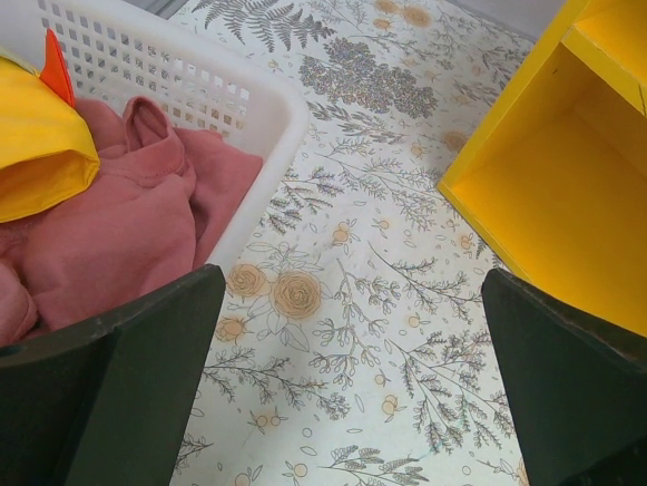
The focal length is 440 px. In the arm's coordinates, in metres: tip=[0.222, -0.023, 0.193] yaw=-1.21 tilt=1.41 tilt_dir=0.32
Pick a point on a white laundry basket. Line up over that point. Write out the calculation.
White laundry basket: at (125, 54)
Spot straight below the gripper: (289, 381)
Offset right in the picture ≈ -0.143 m
Offset up in the picture ≈ 0.202 m
Picture right, in the arm's axes = (cos(yaw), sin(yaw)) = (cos(-1.21), sin(-1.21)) = (0.353, -0.936)
Picture up, in the arm's axes = (-sin(yaw), cos(yaw)) = (0.936, 0.353)
Move = offset right × picture right + offset up × picture up = -0.143 × (0.353, -0.936) + 0.202 × (0.936, 0.353) = (0.139, 0.205) m
New position = tip + move = (0.222, -0.023) + (0.139, 0.205) = (0.361, 0.182) m
Length of the move = √(0.139² + 0.205²) = 0.248 m
Lined up before moving (within 0.02 m)? 0.248 ≥ 0.02, so no
